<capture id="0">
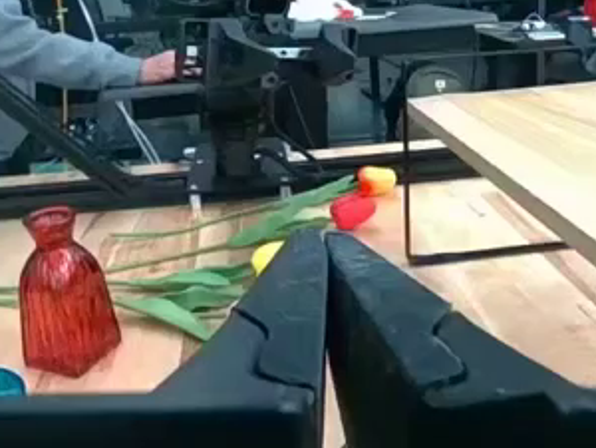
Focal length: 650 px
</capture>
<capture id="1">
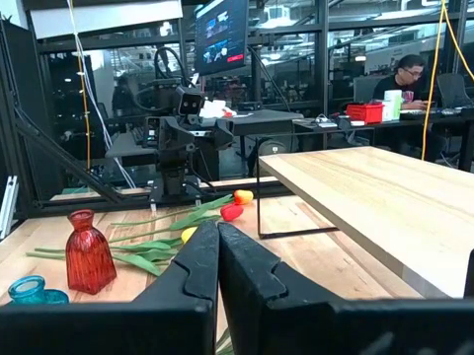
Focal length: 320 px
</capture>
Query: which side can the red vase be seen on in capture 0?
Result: left
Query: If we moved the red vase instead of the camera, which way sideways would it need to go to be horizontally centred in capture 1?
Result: right
